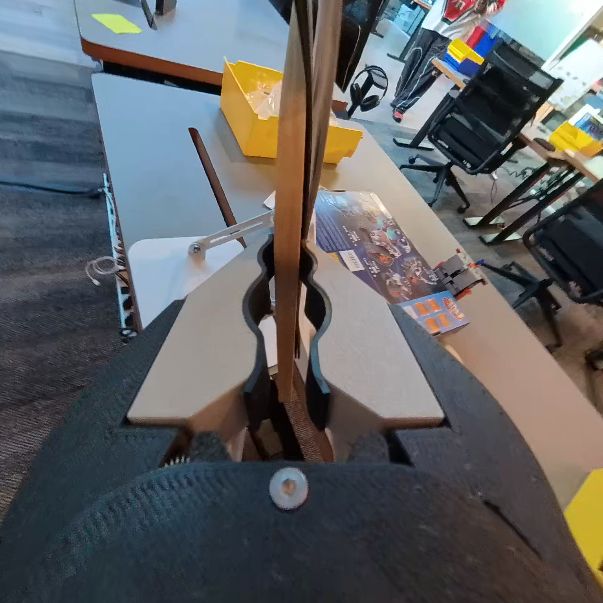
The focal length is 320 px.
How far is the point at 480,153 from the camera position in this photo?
2.103m

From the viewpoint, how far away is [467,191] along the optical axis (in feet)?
9.601

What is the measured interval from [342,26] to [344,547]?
197.3 centimetres

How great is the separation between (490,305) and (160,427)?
2.569 ft

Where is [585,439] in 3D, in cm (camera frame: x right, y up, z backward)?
(50.3, -23.8, -59.8)

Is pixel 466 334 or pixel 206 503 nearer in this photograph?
pixel 206 503

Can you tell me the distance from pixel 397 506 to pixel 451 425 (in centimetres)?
2.3

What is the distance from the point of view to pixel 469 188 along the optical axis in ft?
9.762

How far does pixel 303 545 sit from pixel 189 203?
0.545m

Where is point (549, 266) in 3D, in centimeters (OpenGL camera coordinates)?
(135.4, 20.4, -174.5)

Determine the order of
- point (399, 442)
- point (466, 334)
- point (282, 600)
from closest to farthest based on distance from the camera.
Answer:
1. point (282, 600)
2. point (399, 442)
3. point (466, 334)

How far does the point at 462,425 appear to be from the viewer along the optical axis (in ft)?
0.219

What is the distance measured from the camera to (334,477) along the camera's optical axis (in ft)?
0.179

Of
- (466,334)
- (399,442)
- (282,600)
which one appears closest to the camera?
(282,600)

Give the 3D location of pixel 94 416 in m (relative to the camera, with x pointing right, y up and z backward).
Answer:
(-0.042, -0.023, -0.066)

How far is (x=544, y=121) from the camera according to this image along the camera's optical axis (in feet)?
11.661

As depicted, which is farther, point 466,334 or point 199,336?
point 466,334

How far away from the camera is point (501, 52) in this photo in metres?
1.759

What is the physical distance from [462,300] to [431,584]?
0.715 m

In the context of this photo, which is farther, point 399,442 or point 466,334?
point 466,334

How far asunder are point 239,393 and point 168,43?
3.297ft

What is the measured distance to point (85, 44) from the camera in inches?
24.25

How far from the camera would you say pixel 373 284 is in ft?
1.631
